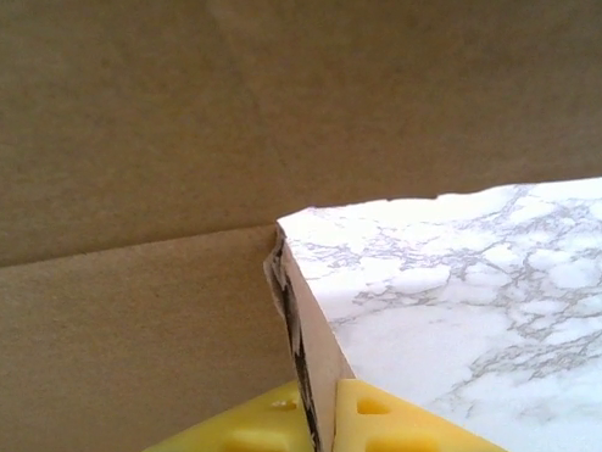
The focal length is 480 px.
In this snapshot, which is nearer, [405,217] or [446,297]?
[446,297]

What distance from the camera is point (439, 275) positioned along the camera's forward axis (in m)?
0.316

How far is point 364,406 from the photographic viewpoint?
0.082 m

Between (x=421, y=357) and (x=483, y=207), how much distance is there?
0.146 meters

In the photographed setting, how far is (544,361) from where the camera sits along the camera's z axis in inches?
9.73

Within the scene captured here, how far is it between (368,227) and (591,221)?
0.519 feet

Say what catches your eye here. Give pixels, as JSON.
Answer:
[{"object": "large cardboard panel", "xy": [304, 65]}, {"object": "upright side wall", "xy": [312, 339]}]

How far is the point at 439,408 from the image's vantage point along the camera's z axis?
0.242 metres

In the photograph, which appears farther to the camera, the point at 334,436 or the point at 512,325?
the point at 512,325

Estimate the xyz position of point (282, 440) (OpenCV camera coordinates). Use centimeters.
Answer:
(-0.3, 3.2, 7.1)

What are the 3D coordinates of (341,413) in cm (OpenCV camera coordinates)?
(0.7, 3.0, 7.7)

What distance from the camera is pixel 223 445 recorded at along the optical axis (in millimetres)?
70

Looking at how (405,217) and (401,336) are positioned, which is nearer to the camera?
(401,336)

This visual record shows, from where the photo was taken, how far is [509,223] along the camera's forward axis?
339 mm

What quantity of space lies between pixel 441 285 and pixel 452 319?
0.030 m

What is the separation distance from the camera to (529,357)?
0.251 meters

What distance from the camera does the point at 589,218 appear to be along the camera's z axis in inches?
12.76

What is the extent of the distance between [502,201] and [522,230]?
0.126 feet
